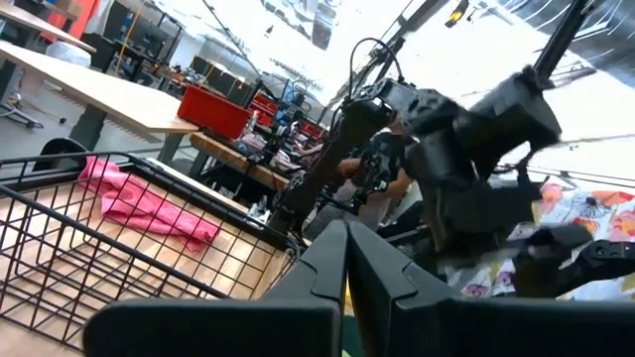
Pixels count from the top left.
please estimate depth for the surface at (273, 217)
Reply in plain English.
From where the picture was taken, the surface at (273, 217) is about 79.0 centimetres away.

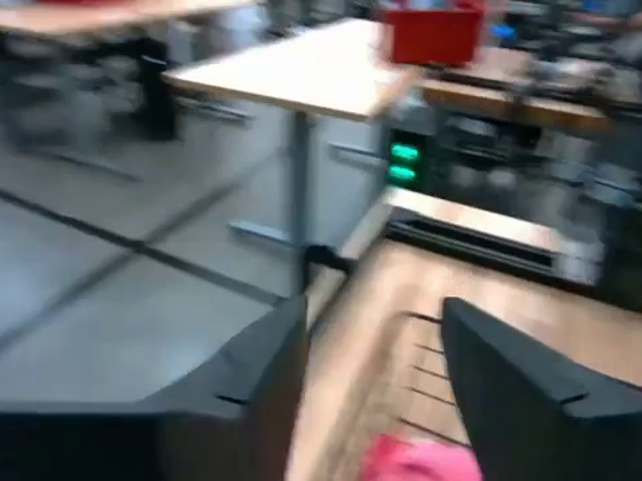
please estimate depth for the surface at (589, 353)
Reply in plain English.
From where the picture was taken, the surface at (589, 353) is about 54.1 centimetres away.

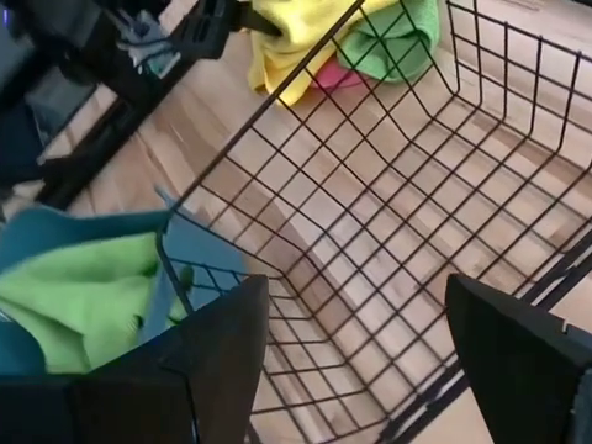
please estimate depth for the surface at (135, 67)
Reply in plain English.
From where the picture was taken, the surface at (135, 67) is about 59.0 centimetres away.

